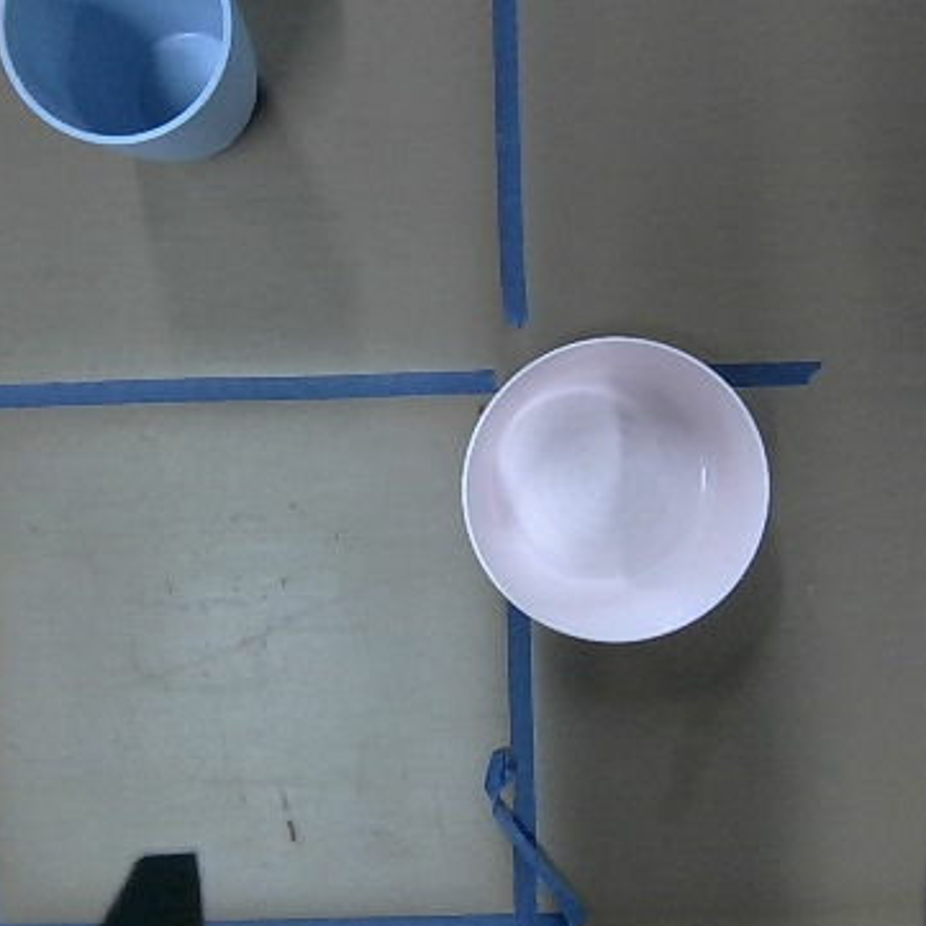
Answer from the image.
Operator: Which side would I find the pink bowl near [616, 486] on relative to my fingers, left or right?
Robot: Right.
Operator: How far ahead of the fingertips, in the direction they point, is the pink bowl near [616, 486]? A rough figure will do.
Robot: I'd say 14 inches.
